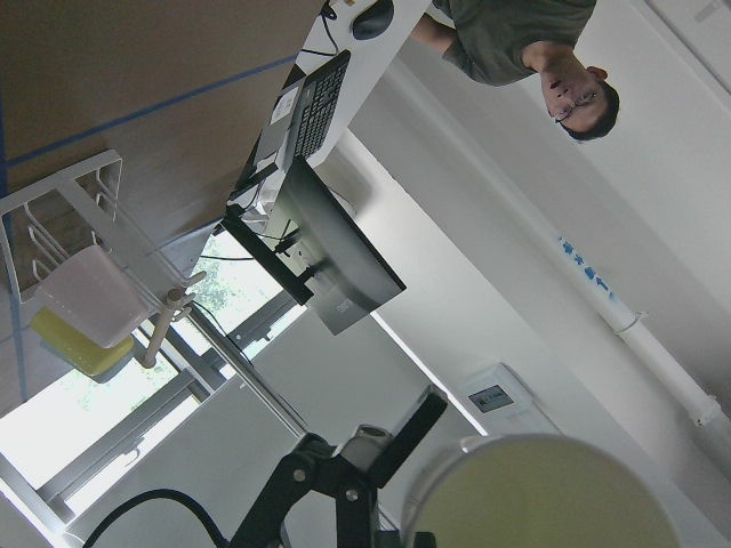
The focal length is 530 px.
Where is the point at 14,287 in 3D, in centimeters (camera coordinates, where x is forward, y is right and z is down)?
(62.6, -41.6, 1.2)

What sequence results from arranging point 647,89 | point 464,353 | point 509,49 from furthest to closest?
point 464,353 → point 647,89 → point 509,49

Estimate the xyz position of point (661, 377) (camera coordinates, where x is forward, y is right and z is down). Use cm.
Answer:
(244.3, 136.3, 46.3)

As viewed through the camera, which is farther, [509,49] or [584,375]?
[584,375]

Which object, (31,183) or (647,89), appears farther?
(647,89)

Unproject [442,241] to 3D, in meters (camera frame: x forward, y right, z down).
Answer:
(2.365, 0.341, -0.159)

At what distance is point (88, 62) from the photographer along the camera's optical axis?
1.422 ft

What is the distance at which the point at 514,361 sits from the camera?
8.219ft

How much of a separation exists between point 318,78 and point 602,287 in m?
1.82

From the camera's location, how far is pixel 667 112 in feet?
7.22

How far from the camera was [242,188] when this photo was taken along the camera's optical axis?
119.2 cm

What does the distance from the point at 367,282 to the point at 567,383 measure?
66.09 inches

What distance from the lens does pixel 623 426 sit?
2331 mm

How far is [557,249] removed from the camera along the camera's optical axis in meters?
2.41

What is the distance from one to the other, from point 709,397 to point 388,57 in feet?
7.08

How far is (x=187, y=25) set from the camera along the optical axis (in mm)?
490

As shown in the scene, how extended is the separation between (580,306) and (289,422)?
1.71 m

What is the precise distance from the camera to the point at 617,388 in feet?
7.86

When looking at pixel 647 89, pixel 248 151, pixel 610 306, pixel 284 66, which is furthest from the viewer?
pixel 610 306

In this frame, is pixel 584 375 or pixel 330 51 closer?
pixel 330 51

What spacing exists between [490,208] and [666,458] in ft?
4.50

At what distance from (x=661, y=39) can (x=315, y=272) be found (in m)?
1.80

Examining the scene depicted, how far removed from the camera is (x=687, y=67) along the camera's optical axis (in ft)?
6.80
